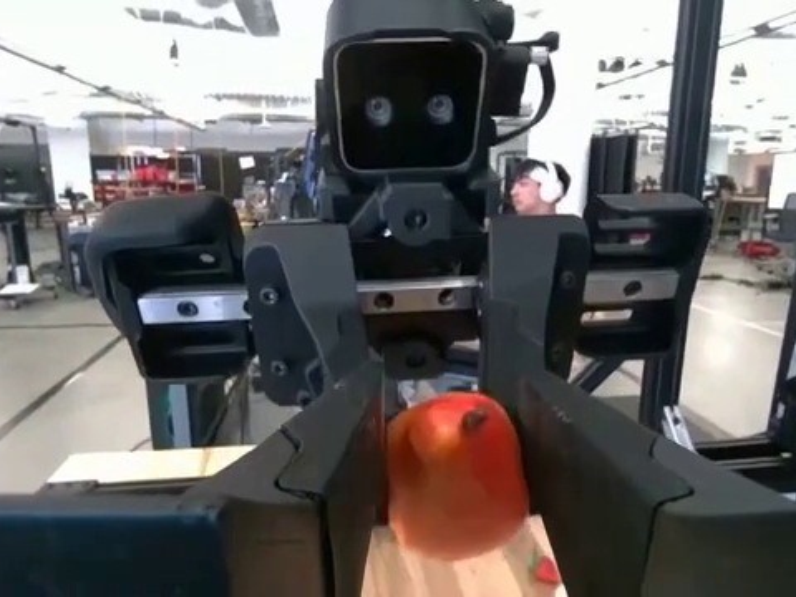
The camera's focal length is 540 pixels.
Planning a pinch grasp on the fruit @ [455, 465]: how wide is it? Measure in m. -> ~0.024 meters
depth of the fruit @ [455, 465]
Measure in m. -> ~0.093 meters
